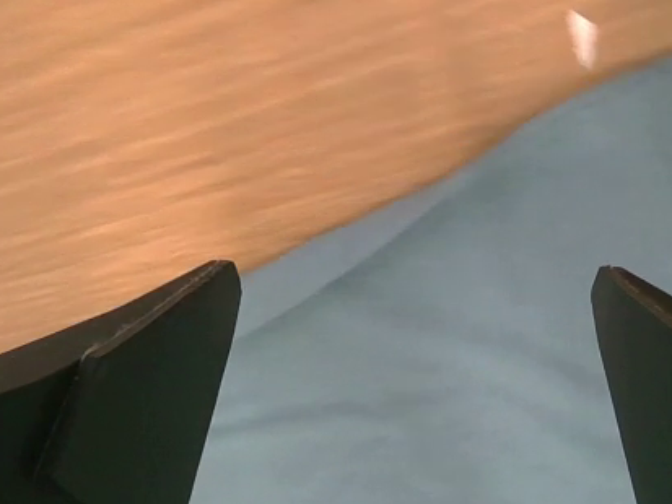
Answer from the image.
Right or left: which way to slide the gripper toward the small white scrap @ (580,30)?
right
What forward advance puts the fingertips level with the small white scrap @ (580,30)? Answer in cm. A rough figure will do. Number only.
20
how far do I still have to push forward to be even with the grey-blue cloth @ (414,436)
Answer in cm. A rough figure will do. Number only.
4
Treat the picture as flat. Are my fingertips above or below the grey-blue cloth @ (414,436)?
above
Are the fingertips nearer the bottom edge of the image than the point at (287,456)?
no
